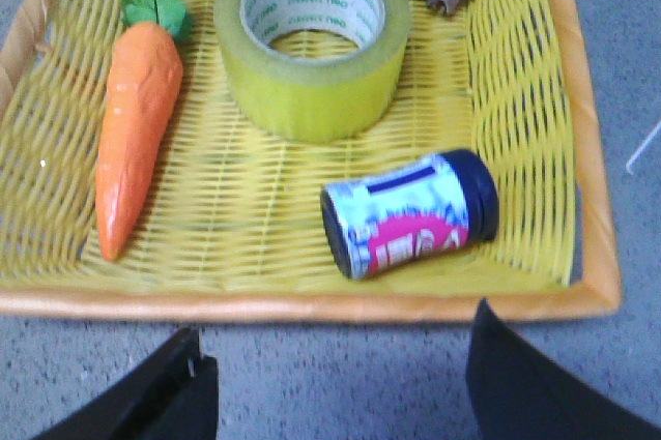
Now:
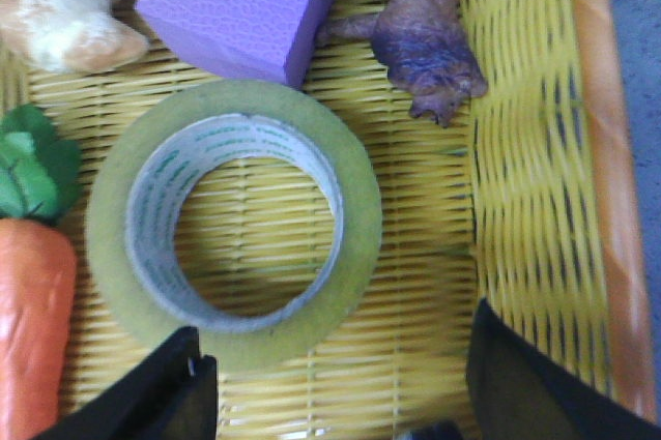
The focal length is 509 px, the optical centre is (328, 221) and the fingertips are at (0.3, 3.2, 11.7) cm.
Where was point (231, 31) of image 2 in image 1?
out of view
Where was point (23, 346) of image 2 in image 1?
[147, 94]
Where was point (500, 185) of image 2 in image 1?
[489, 40]
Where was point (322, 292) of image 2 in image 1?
[369, 49]
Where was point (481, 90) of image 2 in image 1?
out of view
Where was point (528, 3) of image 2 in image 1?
out of view
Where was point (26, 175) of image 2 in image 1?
[165, 1]
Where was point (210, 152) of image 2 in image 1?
[290, 7]
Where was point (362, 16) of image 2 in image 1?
out of view
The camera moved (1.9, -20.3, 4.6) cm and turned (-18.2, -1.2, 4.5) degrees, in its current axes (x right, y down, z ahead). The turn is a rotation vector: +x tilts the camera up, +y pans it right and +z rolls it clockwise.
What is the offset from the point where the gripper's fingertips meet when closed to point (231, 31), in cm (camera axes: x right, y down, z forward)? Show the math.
Match in image 1: out of view, so can't triangulate
Depth by eye ~ 19.3 cm
Right of the camera = (x - centre x) * depth / focal length = (231 - 328) * 19.3 / 509 = -3.7 cm
Down from the camera = (y - centre y) * depth / focal length = (31 - 221) * 19.3 / 509 = -7.2 cm
Offset = (right, down, depth) - fingertips = (-3.7, -7.2, 19.3) - (0.3, 3.2, 11.7) = (-4.0, -10.4, 7.6) cm
If I closed now, would that point be between the fingertips? no
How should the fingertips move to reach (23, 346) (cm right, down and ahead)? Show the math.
Match in image 1: (147, 94)
Lens distortion: small
With the camera's turn undone = (147, 94) rotated by (18.2, 1.2, -4.5) degrees = (117, -80)
Parallax in y = -80 - 346 = -426 px
Pixels from centre = -80 - 221 = -301 px
Depth = (focal length * move down - pixels from centre * move ahead) / parallax = (509 * (-20.3) - (-301) * 4.6) / (-426) = (-10332.7 - (-1384.6)) / (-426) = -8948.1 / (-426) = 21.0 cm
Right of the camera = (x - centre x) * depth / focal length = (23 - 328) * 21.0 / 509 = -12.6 cm
Down from the camera = (y - centre y) * depth / focal length = (346 - 221) * 21.0 / 509 = 5.2 cm
Offset = (right, down, depth) - fingertips = (-12.6, 5.2, 21.0) - (0.3, 3.2, 11.7) = (-12.9, 2.0, 9.3) cm
If I closed now, would that point be between the fingertips? no
